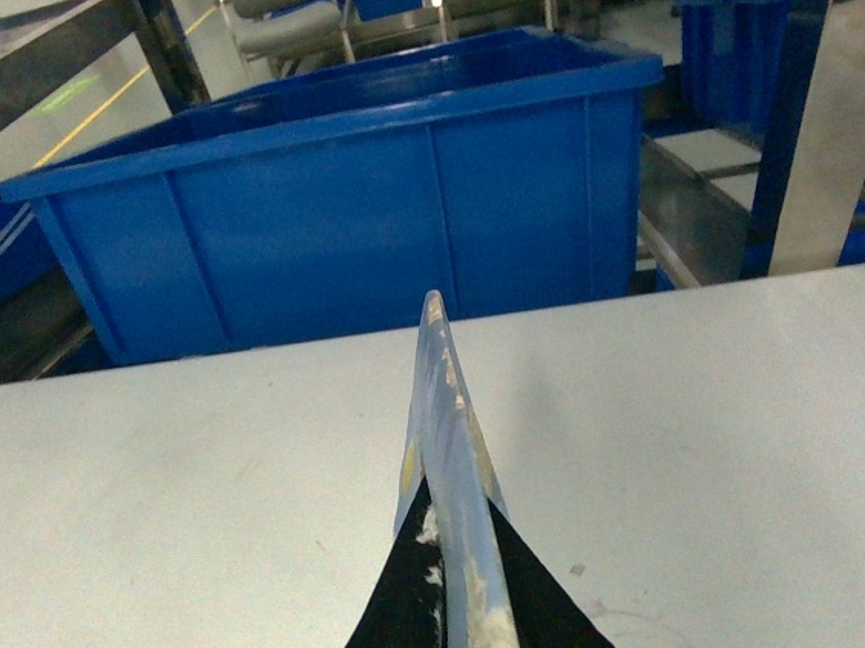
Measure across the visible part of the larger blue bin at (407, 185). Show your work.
Physical span ≈ 43.7 cm
Edges: (49, 238), (638, 152)
Span in the image = √((638 - 49)² + (238 - 152)²) = 595 px
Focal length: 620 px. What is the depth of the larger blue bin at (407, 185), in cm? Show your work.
Distance from the camera = focal length × physical span / span in the image = 620 × 43.7 / 595 = 45.5 cm
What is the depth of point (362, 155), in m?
0.412
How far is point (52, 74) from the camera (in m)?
0.770
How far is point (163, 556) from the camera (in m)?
0.314
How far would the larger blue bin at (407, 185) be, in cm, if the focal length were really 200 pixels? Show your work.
Distance from the camera = focal length × physical span / span in the image = 200 × 43.7 / 595 = 14.7 cm
